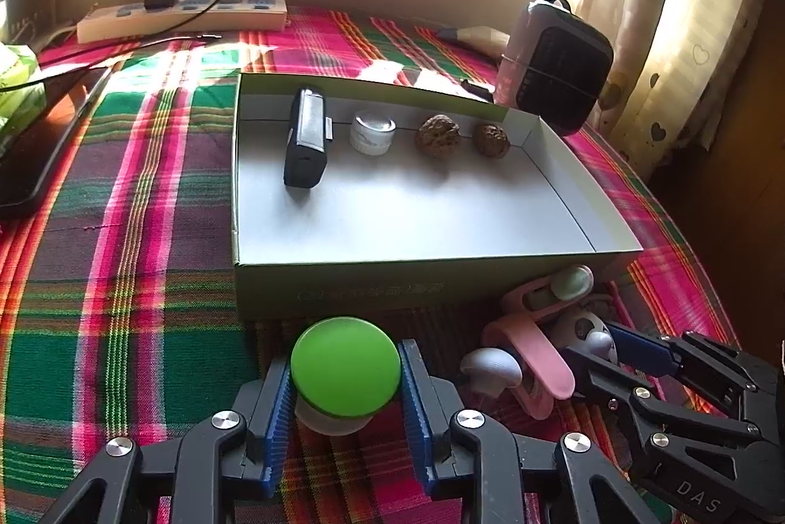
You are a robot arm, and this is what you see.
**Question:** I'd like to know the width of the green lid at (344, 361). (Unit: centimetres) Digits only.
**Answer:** 3.2

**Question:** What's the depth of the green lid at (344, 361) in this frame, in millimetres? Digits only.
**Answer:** 102

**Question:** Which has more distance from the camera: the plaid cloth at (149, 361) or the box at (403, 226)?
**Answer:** box

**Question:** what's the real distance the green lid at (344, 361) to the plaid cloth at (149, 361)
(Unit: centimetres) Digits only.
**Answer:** 7.4

